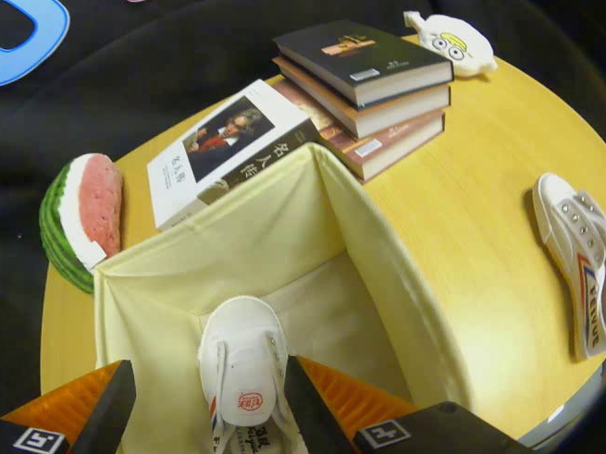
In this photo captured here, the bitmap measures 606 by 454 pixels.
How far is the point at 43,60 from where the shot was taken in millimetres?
351

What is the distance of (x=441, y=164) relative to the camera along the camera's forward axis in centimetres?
38.0

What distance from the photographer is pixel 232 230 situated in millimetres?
243

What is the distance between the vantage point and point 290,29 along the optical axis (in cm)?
58.5

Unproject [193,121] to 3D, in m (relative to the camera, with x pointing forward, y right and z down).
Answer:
(0.568, -0.211, -0.257)

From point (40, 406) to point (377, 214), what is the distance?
0.659 ft

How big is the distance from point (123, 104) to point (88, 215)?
345 mm

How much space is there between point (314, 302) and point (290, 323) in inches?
1.41

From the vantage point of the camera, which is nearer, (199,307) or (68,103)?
(199,307)

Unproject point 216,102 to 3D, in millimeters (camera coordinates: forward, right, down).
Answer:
(653, -184, -348)

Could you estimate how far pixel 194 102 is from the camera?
0.626m

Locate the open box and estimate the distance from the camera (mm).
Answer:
(175, 290), 271 mm

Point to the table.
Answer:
(470,208)

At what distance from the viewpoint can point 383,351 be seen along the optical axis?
0.910ft

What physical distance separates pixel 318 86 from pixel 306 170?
236mm

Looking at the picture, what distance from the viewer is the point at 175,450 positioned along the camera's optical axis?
17.1 cm

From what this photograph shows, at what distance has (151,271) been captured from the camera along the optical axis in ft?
0.773

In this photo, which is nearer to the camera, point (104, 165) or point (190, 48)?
point (104, 165)

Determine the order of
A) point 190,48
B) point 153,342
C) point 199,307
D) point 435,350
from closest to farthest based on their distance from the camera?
point 435,350 < point 153,342 < point 199,307 < point 190,48
